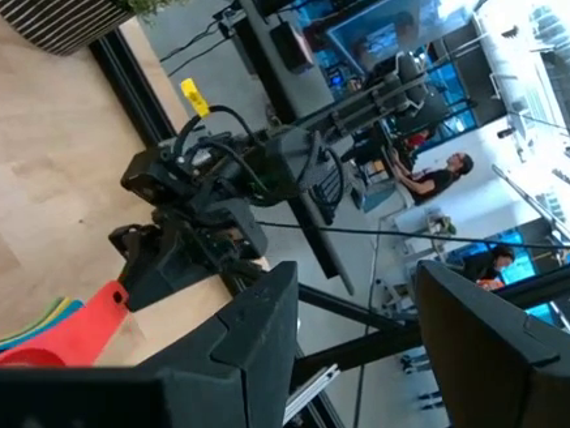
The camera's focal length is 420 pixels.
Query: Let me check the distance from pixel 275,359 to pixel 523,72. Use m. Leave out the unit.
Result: 5.12
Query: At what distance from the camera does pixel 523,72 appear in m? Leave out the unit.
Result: 4.26
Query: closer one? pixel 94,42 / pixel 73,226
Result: pixel 73,226
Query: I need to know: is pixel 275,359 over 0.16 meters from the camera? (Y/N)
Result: N
